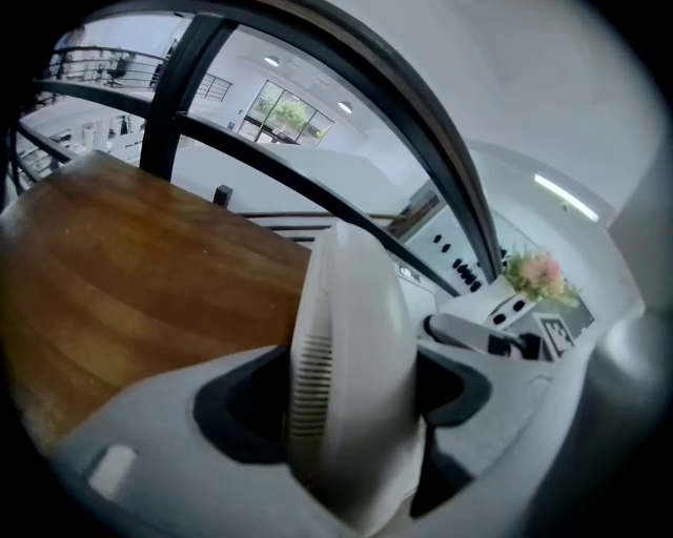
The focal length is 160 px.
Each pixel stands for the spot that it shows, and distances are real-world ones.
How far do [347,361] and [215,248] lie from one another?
0.670 feet

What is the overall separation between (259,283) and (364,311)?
0.157 meters

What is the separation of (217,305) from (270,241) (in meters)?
0.145

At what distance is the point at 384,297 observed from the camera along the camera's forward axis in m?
0.086

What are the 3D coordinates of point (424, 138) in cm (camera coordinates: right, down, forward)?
(15.3, -23.8, 21.9)

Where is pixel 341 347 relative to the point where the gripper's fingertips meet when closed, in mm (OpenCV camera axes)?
(-7, -14, -36)

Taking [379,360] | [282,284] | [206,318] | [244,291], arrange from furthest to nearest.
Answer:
[282,284]
[244,291]
[206,318]
[379,360]

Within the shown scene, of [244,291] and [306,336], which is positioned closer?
[306,336]

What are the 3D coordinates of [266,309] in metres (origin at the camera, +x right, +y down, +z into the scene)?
(-0.085, 0.047, 0.172)

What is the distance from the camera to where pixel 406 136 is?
225 millimetres

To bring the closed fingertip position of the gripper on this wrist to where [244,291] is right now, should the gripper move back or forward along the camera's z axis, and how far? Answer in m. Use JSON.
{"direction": "forward", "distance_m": 0.056}

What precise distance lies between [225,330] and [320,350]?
0.350 ft

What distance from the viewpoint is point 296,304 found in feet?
0.674

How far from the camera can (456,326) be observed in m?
0.112

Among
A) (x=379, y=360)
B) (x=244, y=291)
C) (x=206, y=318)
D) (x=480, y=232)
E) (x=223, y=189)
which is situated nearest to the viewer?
(x=379, y=360)

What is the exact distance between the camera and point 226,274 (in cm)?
16.3

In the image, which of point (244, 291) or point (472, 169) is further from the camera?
point (472, 169)

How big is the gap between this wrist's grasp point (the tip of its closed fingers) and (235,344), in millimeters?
110

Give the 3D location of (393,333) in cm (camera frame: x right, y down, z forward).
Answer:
(2.8, 3.4, 7.8)

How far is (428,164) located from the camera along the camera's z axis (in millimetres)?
266

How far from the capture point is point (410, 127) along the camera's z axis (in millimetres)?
207

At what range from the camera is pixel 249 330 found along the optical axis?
0.143 m

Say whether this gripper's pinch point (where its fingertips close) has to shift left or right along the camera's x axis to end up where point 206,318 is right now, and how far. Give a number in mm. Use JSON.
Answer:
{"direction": "left", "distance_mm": 134}

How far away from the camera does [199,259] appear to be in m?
0.148

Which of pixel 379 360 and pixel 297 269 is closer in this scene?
pixel 379 360

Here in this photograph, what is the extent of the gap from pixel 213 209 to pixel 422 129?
37.7 centimetres

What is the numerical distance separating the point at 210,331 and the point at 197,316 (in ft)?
0.064
